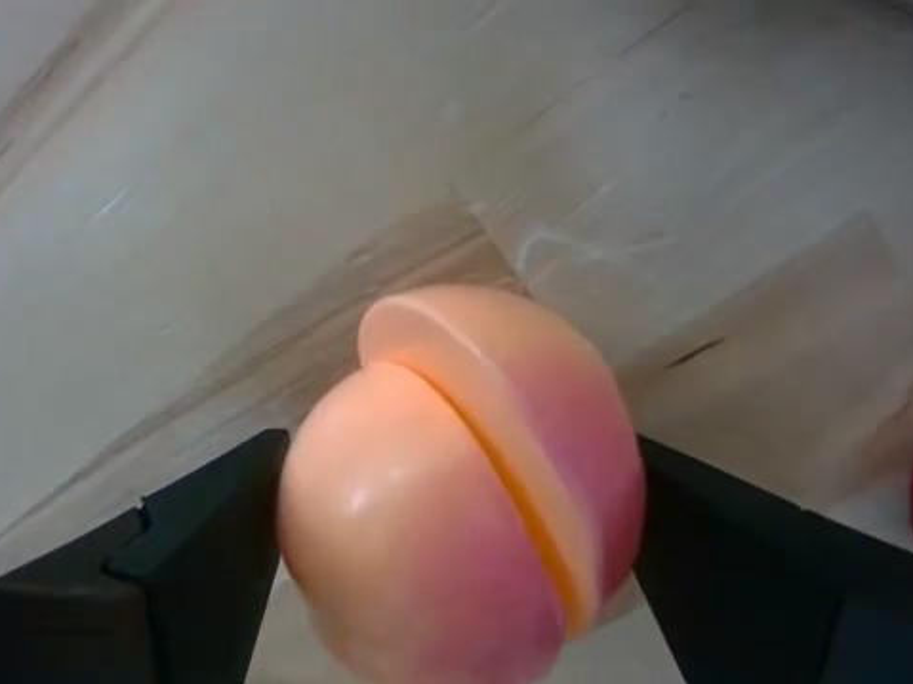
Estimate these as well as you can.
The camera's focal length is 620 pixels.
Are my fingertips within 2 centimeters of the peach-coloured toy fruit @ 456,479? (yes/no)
No.
